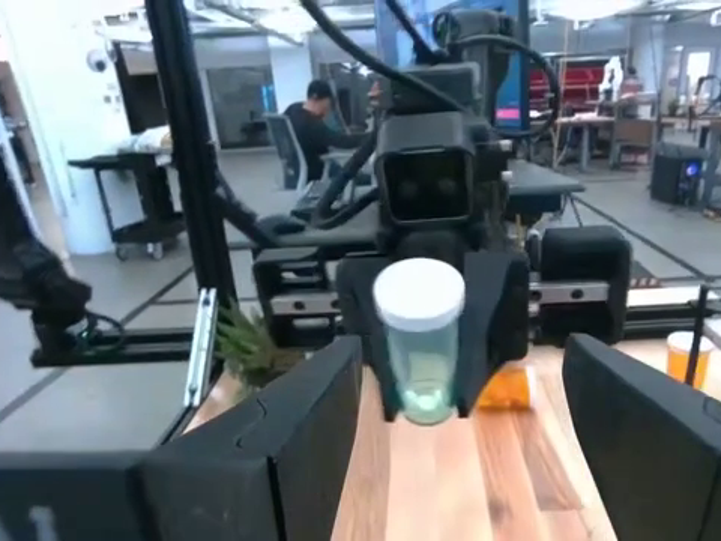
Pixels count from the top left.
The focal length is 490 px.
The distance from the fingertips to the white cap at pixel 418,286 is 5 cm.
